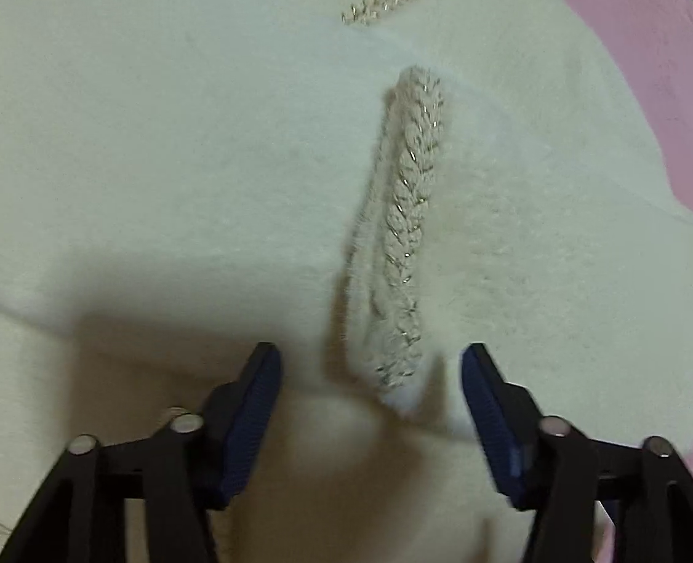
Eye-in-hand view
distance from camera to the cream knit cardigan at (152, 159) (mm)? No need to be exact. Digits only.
125
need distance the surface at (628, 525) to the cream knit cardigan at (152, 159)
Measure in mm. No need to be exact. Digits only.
182
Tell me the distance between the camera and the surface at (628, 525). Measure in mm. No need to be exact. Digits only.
53
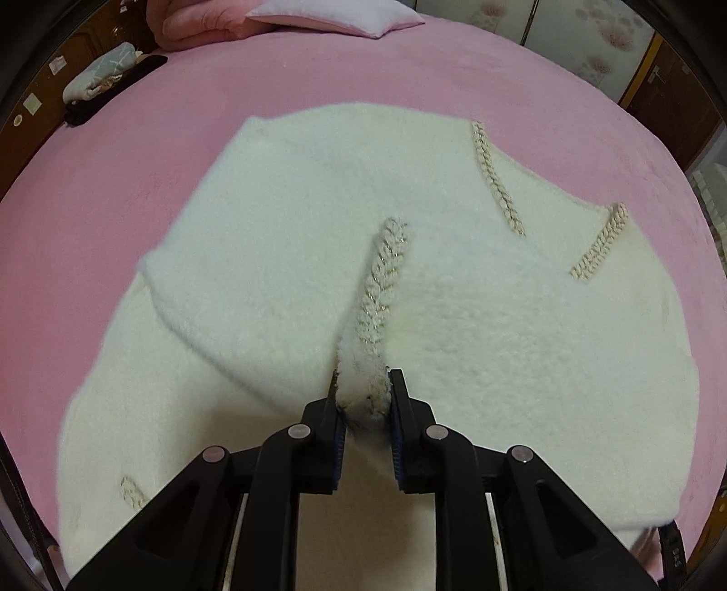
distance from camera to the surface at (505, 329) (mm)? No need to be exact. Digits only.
150
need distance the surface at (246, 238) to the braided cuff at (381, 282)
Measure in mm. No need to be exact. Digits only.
96
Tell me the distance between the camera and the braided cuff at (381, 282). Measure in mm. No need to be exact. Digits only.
154
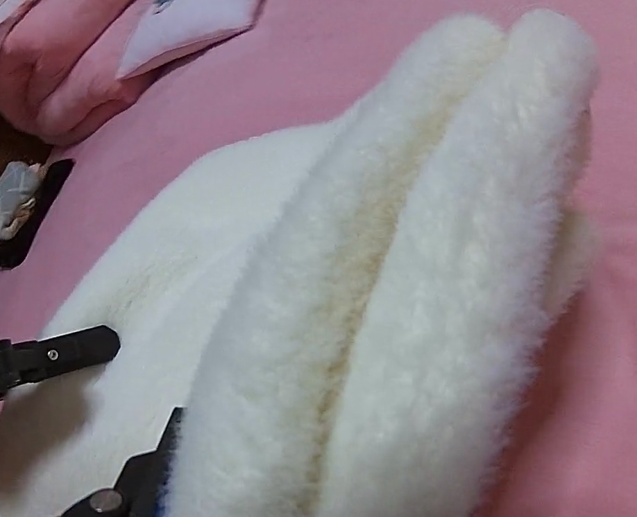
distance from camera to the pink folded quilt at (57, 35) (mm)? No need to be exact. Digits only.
897
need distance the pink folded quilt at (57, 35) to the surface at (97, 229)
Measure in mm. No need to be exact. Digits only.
725
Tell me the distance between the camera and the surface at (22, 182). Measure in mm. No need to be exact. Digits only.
977
